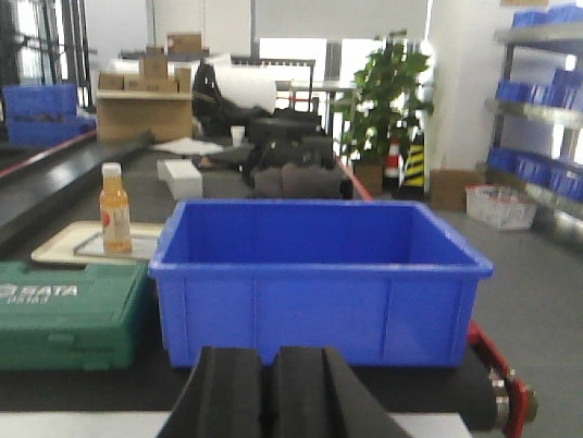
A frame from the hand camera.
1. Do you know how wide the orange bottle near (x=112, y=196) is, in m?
My estimate is 0.061 metres.
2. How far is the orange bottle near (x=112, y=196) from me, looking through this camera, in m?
It's roughly 1.192 metres from the lens.
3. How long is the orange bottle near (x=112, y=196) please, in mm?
199 millimetres or so.
